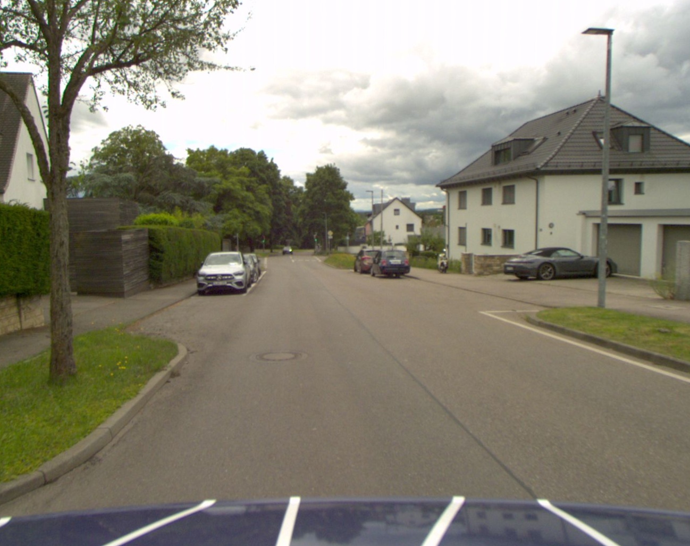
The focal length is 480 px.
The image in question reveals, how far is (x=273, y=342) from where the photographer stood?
28.8 feet

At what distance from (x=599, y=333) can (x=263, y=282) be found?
17531 millimetres

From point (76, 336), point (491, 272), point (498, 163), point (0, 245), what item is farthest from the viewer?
point (498, 163)

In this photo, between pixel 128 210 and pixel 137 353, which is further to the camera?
pixel 128 210

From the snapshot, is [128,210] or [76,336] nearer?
[76,336]

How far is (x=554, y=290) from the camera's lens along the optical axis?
18408 millimetres

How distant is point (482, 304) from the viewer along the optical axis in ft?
50.7

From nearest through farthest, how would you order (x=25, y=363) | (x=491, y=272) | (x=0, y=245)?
(x=25, y=363) < (x=0, y=245) < (x=491, y=272)

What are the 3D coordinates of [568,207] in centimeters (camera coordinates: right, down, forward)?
(1209, -364, 2810)

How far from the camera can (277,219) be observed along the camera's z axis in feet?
253

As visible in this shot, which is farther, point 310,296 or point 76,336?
point 310,296

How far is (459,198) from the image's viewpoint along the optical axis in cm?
3896

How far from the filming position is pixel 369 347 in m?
8.87

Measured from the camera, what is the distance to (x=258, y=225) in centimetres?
6680

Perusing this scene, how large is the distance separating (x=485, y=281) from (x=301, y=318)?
14.2m

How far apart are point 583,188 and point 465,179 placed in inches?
441

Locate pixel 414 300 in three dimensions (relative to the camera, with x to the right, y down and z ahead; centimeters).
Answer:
(215, 90, 1626)

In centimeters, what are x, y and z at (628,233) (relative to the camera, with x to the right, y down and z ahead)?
(1160, -169, 2150)

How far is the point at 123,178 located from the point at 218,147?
3990 centimetres

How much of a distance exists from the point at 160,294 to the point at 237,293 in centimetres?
299

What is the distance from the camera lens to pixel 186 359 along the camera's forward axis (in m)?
7.38

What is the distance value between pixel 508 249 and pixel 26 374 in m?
30.0

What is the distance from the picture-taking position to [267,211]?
2705 inches
